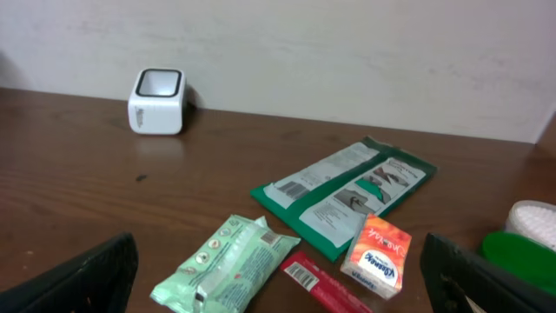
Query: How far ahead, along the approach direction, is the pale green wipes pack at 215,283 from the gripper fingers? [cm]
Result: 10.3
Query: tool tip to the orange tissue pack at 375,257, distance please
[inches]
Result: 8.1
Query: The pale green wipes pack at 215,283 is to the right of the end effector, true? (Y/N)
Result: N.
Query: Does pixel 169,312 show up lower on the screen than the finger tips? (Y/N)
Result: Y.
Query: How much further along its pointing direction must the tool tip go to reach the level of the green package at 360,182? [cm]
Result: 27.8
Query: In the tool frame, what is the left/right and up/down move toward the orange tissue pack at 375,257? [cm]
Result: 9.4 to the right; 12.8 down
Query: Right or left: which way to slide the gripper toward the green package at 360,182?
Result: right
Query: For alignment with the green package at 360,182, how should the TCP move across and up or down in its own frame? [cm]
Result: 11.8 to the right; 13.0 down
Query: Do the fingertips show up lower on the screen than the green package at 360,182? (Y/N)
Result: Y.
